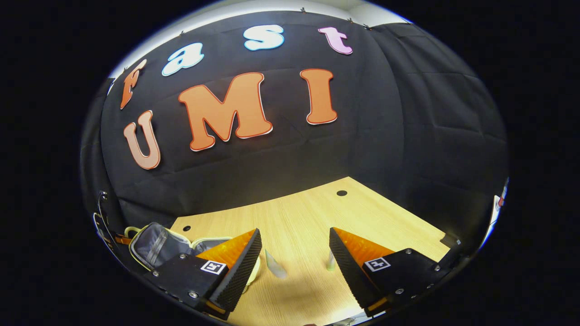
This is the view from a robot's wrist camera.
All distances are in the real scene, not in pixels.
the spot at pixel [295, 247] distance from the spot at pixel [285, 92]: 25.9 inches
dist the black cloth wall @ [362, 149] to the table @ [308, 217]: 20.5 inches
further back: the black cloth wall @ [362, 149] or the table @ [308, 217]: the black cloth wall
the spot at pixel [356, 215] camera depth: 19.6 inches
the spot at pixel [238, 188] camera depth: 26.0 inches
